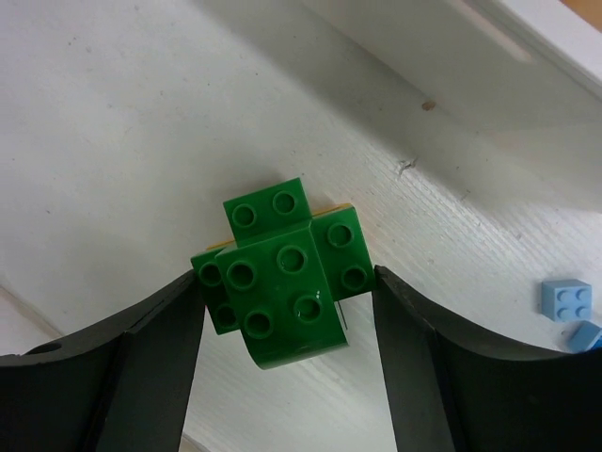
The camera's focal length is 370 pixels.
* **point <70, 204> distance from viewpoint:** 0.174 m
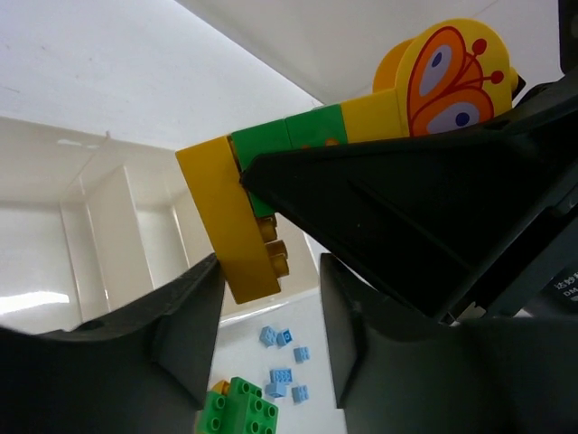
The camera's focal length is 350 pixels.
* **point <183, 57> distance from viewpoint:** 0.492 m
